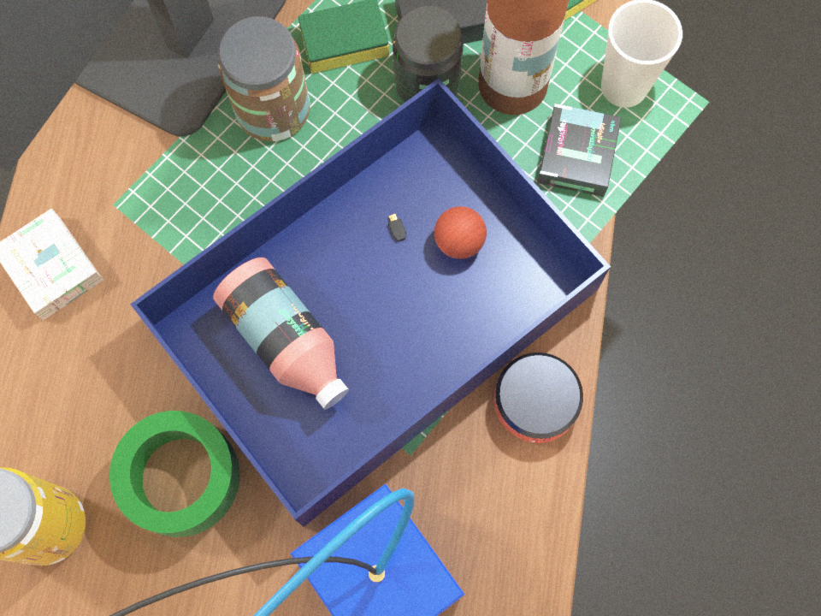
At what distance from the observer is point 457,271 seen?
3.571 feet

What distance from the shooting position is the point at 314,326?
1.017 metres

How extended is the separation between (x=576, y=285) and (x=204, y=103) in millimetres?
442

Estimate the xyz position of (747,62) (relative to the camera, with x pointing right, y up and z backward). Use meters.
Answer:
(0.620, 0.451, -1.947)

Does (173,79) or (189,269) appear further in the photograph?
(173,79)

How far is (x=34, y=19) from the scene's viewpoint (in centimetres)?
91.5

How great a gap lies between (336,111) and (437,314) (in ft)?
0.833

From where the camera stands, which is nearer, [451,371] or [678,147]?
[451,371]

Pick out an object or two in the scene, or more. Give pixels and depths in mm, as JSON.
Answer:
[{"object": "plug", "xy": [397, 228], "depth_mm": 1096}, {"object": "jar", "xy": [264, 78], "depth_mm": 1016}]

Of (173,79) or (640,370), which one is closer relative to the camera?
(173,79)

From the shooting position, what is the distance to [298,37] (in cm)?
117.1

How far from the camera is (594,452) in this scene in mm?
1744

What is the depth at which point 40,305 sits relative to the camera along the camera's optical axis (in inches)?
41.55

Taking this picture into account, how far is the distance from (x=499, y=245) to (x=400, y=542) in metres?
0.338

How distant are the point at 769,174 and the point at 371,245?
41.46 inches

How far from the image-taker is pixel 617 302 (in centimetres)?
181.7

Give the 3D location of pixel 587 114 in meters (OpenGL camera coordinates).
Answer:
(0.186, 0.204, -1.112)

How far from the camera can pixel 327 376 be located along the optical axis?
39.75 inches
